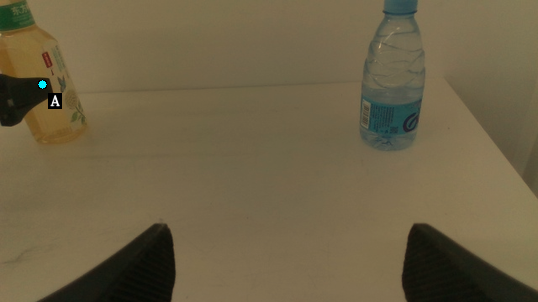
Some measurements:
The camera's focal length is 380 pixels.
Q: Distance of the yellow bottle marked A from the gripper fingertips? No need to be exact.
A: around 16 inches
